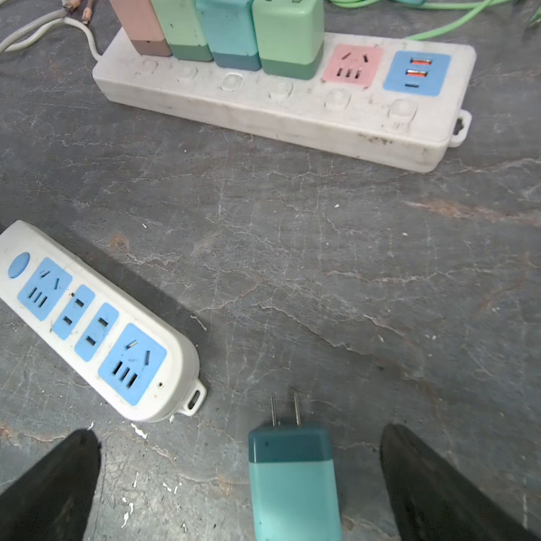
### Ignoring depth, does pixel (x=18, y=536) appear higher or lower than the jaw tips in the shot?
In the shot, pixel (x=18, y=536) appears lower than the jaw tips.

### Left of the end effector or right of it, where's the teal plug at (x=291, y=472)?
To line up with the teal plug at (x=291, y=472), the gripper must shift right.

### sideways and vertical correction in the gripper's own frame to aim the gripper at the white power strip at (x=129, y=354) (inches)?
The in-plane displacement from the gripper axis to the white power strip at (x=129, y=354) amounts to 2.5 in left and 1.4 in down.

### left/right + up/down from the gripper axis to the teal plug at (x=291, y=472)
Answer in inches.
The sideways and vertical offset from the gripper's axis to the teal plug at (x=291, y=472) is 1.1 in right and 2.4 in down.

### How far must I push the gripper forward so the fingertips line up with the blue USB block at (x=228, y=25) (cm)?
Only counting the approach direction, the blue USB block at (x=228, y=25) is forward of the fingertip plane by 19.3 cm.

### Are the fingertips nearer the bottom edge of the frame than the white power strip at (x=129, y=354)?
Yes.

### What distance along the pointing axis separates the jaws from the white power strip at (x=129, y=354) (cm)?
The fingertips would draw even with the white power strip at (x=129, y=354) after a forward move of 7.9 cm.

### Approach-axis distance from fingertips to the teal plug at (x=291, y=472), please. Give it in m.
The teal plug at (x=291, y=472) lies ahead of the gripper tips, along the gripper axis, by 0.027 m.

